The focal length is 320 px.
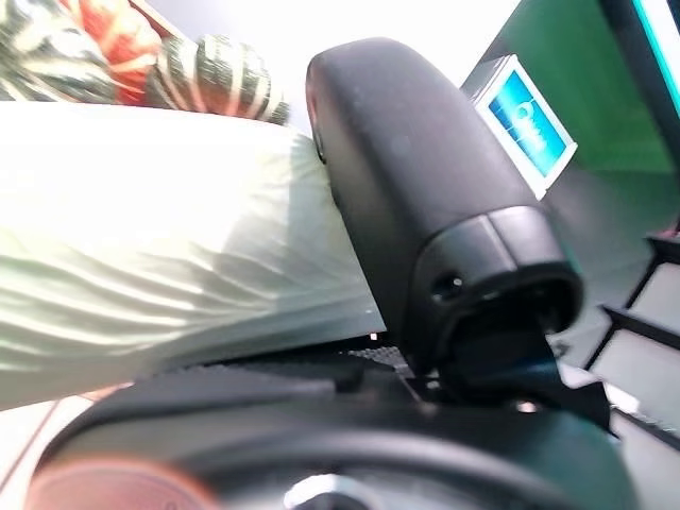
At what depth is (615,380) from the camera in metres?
1.53

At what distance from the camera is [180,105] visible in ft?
1.53
